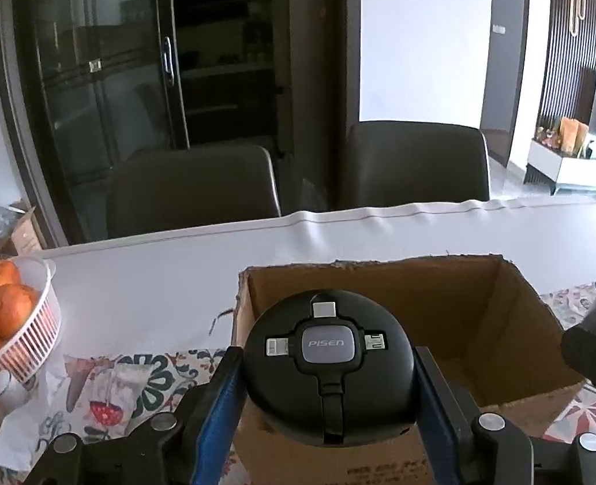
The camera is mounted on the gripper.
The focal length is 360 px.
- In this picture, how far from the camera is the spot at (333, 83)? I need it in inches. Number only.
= 57.6
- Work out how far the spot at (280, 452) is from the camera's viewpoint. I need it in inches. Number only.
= 6.7
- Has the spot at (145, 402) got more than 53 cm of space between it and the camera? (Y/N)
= N.
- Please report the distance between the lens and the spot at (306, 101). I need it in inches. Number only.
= 60.2
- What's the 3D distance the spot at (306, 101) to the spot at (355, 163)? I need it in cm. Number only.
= 84.9
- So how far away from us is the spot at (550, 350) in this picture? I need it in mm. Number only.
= 206
